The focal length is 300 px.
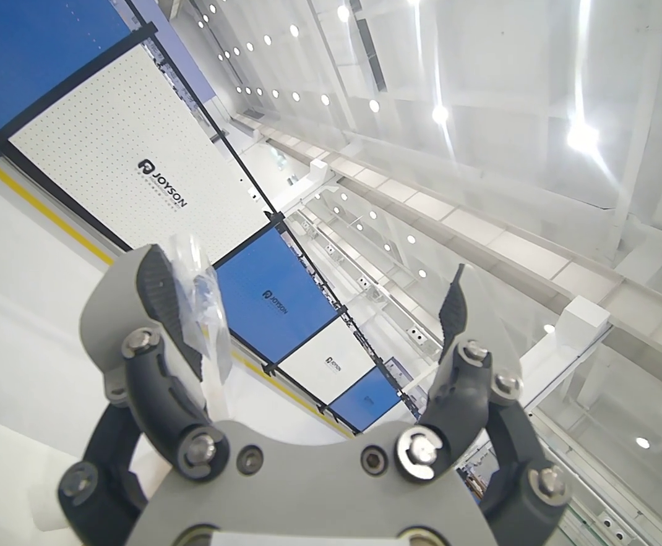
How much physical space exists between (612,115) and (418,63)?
5.142 meters

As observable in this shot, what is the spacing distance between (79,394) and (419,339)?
1132.5 cm

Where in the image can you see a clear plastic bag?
[200, 309]

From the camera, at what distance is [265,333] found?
302.8 centimetres

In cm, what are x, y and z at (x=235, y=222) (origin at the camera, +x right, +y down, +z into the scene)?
(-75.8, -39.9, 230.0)

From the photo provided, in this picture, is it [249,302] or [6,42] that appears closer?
[6,42]

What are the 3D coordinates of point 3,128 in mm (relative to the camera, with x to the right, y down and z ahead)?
(-1853, -808, 1405)

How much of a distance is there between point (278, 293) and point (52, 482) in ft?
8.164

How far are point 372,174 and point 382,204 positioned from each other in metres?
1.428

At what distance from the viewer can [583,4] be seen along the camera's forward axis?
4.801m

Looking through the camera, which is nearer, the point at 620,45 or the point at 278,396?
the point at 278,396

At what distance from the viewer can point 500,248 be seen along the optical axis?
8.864 m

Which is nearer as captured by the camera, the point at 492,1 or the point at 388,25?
the point at 492,1

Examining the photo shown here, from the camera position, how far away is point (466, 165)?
9.497 metres

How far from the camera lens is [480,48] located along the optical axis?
6.881 metres

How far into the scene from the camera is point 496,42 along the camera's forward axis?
6.514 meters

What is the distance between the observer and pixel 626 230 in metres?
6.975

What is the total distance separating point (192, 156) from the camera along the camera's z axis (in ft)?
6.301
